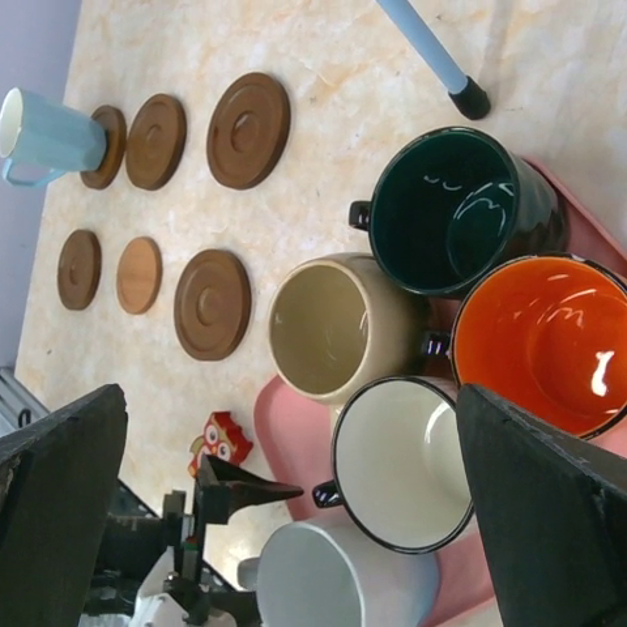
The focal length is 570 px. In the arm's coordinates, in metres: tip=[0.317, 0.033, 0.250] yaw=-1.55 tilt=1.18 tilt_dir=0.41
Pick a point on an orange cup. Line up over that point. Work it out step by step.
Orange cup: pixel (564, 336)
Going straight down, the gripper lands at: (565, 402)
Error right in the image ≈ 0.002 m
Error up in the image ≈ 0.037 m
Image right, in the arm's axes = (cos(yaw), sin(yaw)) = (cos(-1.55), sin(-1.55)) = (0.021, -1.000)
Image up, in the arm's axes = (-sin(yaw), cos(yaw)) = (1.000, 0.021)
Move = error right * image right + error up * image up = 0.002 * (0.021, -1.000) + 0.037 * (1.000, 0.021) = (0.037, -0.001) m
Target = tip + move = (0.317, 0.033) + (0.037, -0.001) = (0.354, 0.032) m
Distance to move = sqrt(0.037^2 + (-0.001)^2) = 0.037 m
Lined up to begin with (within 0.02 m)? 0.037 >= 0.02, so no
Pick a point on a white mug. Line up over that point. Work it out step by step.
White mug: pixel (335, 581)
Going straight down, the gripper lands at: (565, 402)
Error right in the image ≈ -0.131 m
Error up in the image ≈ -0.110 m
Image right, in the arm's axes = (cos(yaw), sin(yaw)) = (cos(-1.55), sin(-1.55)) = (0.021, -1.000)
Image up, in the arm's axes = (-sin(yaw), cos(yaw)) = (1.000, 0.021)
Move = error right * image right + error up * image up = -0.131 * (0.021, -1.000) + (-0.110) * (1.000, 0.021) = (-0.113, 0.129) m
Target = tip + move = (0.317, 0.033) + (-0.113, 0.129) = (0.204, 0.162) m
Distance to move = sqrt((-0.113)^2 + 0.129^2) = 0.171 m
Lined up to begin with (within 0.02 m)? 0.171 >= 0.02, so no
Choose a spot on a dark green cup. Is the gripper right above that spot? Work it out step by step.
Dark green cup: pixel (461, 212)
Going straight down, the gripper lands at: (565, 402)
Error right in the image ≈ -0.058 m
Error up in the image ≈ 0.123 m
Image right, in the arm's axes = (cos(yaw), sin(yaw)) = (cos(-1.55), sin(-1.55)) = (0.021, -1.000)
Image up, in the arm's axes = (-sin(yaw), cos(yaw)) = (1.000, 0.021)
Move = error right * image right + error up * image up = -0.058 * (0.021, -1.000) + 0.123 * (1.000, 0.021) = (0.122, 0.061) m
Target = tip + move = (0.317, 0.033) + (0.122, 0.061) = (0.439, 0.094) m
Distance to move = sqrt(0.122^2 + 0.061^2) = 0.136 m
Lined up (within 0.02 m)? 0.136 >= 0.02, so no
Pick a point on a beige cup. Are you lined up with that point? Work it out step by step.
Beige cup: pixel (345, 325)
Going straight down, the gripper lands at: (565, 402)
Error right in the image ≈ -0.131 m
Error up in the image ≈ 0.052 m
Image right, in the arm's axes = (cos(yaw), sin(yaw)) = (cos(-1.55), sin(-1.55)) = (0.021, -1.000)
Image up, in the arm's axes = (-sin(yaw), cos(yaw)) = (1.000, 0.021)
Move = error right * image right + error up * image up = -0.131 * (0.021, -1.000) + 0.052 * (1.000, 0.021) = (0.049, 0.132) m
Target = tip + move = (0.317, 0.033) + (0.049, 0.132) = (0.366, 0.165) m
Distance to move = sqrt(0.049^2 + 0.132^2) = 0.141 m
Lined up (within 0.02 m)? 0.141 >= 0.02, so no
